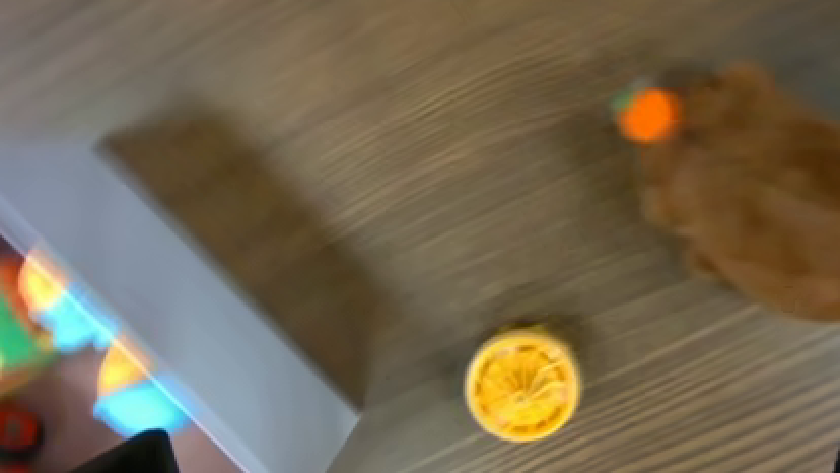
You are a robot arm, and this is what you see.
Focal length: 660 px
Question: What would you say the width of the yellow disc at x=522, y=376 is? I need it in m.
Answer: 0.052 m

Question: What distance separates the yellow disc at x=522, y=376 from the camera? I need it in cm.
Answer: 30.0 cm

